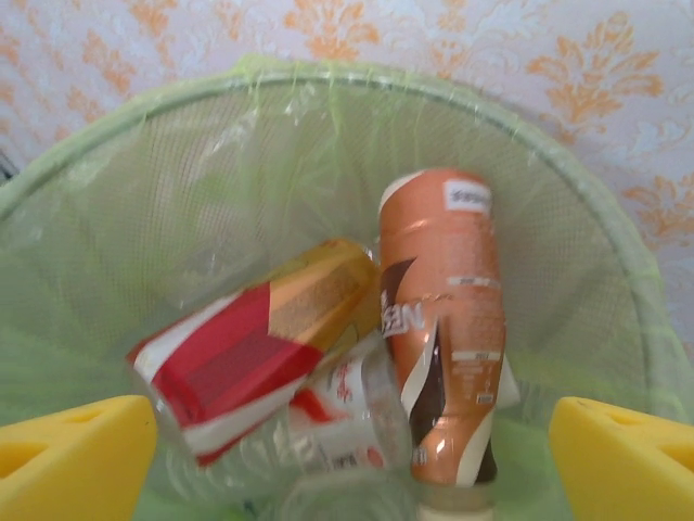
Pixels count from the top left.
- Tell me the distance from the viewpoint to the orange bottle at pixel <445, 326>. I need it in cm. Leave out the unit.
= 16.1
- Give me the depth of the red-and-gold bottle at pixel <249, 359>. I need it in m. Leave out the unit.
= 0.203
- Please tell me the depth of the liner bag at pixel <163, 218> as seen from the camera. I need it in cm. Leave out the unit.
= 24.6
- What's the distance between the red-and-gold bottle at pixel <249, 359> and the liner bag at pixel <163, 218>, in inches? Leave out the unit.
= 4.1
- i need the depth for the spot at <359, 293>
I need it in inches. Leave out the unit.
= 9.5
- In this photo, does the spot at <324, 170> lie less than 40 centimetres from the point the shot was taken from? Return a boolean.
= True
